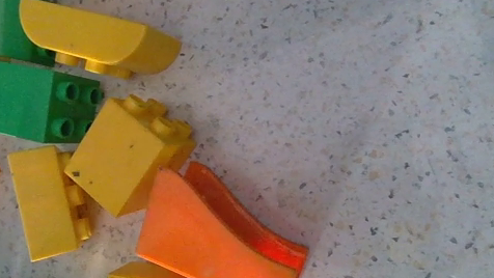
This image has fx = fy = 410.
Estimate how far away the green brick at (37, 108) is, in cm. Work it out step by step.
True size ≈ 3.1 cm
Endpoints: (31, 139), (46, 69)
Apparent size = sqrt((46 - 31)^2 + (139 - 69)^2) = 72 px
Depth = focal length * true size / apparent size = 410 * 3.1 / 72 = 17.7 cm
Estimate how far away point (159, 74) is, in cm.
19.2
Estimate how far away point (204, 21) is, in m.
0.185
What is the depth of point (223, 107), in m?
0.184
